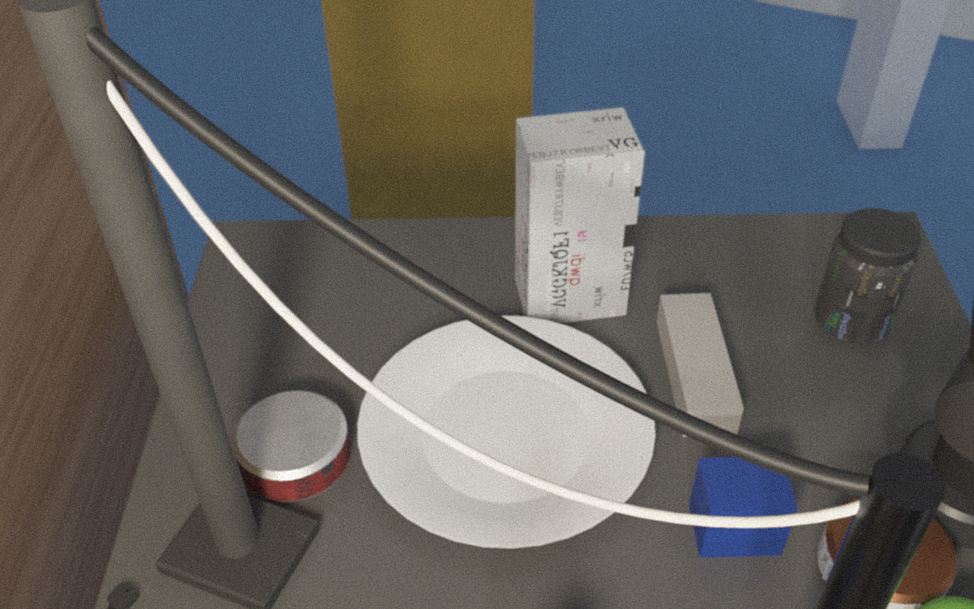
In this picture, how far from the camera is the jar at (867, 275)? It's roughly 31.3 inches from the lens.
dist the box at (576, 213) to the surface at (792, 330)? Somewhere around 8.9 inches.
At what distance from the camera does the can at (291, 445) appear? Looks like 29.1 inches.
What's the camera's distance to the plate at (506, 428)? Approximately 31.0 inches.
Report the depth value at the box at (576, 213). The depth is 31.2 inches.
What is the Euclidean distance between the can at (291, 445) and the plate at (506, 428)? Approximately 6.5 inches.
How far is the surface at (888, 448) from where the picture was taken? 30.4 inches, roughly.
